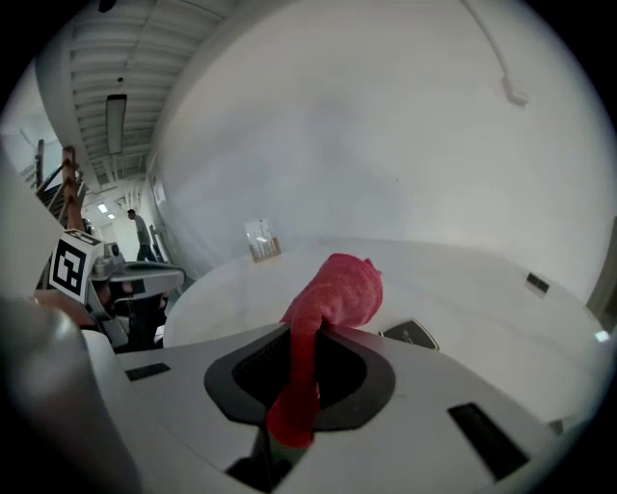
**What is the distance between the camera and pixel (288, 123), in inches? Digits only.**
19.1

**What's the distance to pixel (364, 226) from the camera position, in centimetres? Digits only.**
51.5

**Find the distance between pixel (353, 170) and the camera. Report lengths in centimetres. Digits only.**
45.9

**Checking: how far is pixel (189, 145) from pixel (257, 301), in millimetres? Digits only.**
1429

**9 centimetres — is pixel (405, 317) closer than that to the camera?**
No.

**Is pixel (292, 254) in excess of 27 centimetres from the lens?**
Yes.

